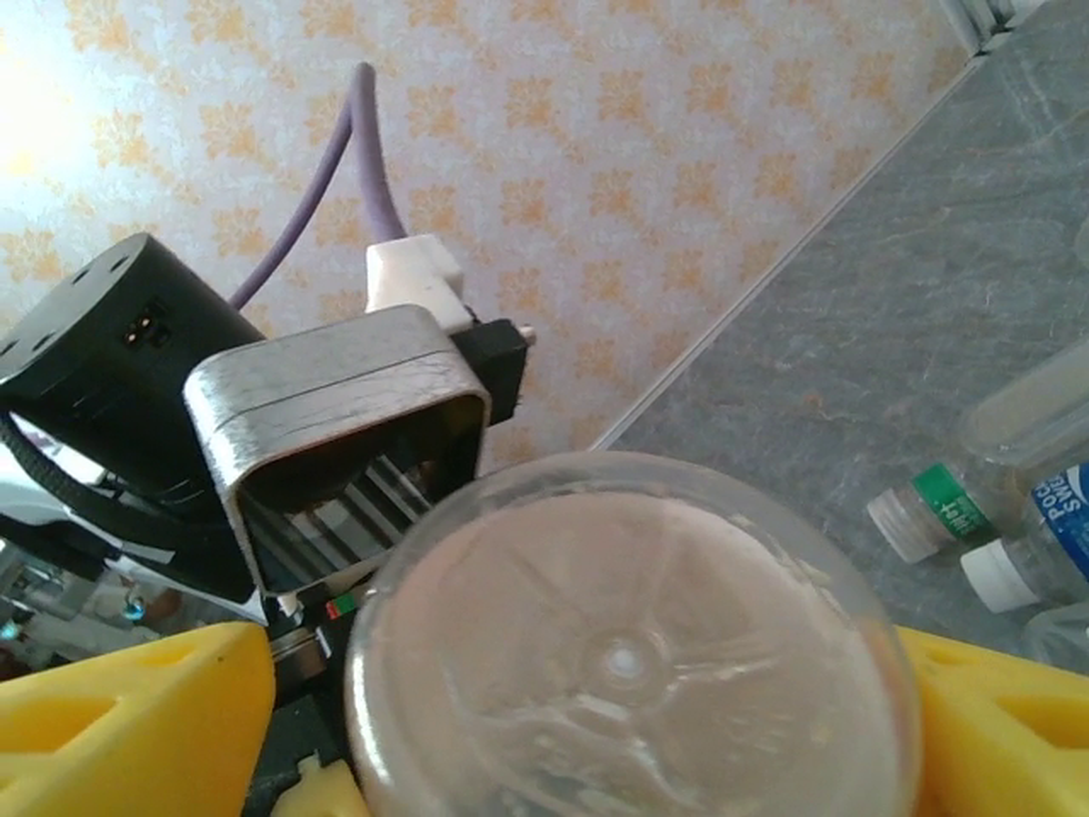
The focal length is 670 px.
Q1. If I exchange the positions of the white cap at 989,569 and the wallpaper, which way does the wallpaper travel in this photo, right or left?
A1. right

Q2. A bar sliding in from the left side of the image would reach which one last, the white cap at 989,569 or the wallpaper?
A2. the white cap

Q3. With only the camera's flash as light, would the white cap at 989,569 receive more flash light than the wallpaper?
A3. yes

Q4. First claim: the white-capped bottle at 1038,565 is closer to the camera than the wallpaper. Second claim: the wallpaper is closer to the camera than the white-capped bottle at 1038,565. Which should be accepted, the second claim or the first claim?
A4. the first claim

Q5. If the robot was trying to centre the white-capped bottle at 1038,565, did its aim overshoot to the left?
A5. yes

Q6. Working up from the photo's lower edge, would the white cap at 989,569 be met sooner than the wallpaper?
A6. yes

